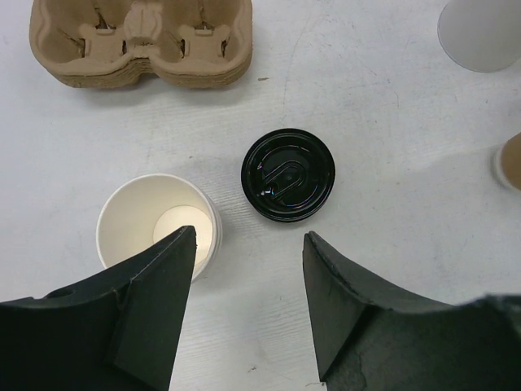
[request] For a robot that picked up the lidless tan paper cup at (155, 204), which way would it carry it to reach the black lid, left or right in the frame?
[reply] right
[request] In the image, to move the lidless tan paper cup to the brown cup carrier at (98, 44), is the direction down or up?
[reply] up
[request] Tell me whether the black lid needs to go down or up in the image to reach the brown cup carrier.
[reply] up
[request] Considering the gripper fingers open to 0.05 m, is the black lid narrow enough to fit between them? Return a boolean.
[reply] false
